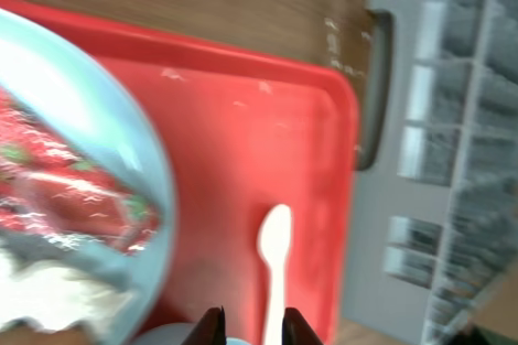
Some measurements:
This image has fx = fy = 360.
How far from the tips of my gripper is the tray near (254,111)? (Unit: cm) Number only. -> 18.6
